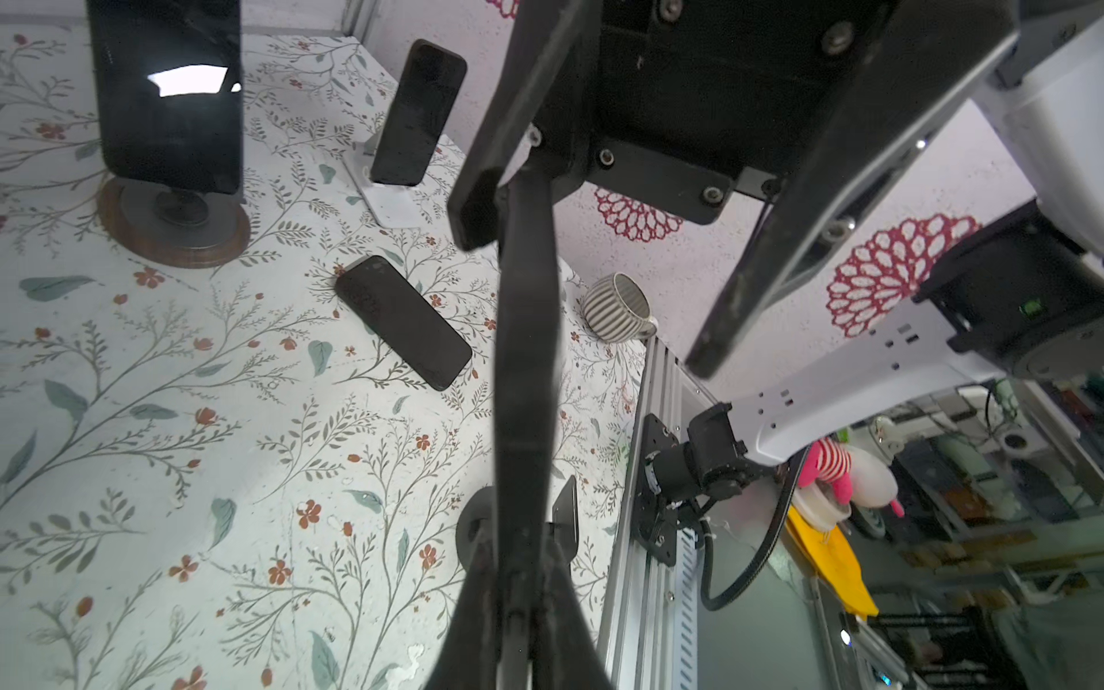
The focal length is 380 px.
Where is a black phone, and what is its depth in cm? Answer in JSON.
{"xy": [434, 70], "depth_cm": 39.0}
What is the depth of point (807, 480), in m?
0.733
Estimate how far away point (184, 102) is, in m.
0.255
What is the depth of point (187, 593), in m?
0.221
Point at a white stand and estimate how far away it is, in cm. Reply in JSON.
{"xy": [388, 199], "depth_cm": 47.5}
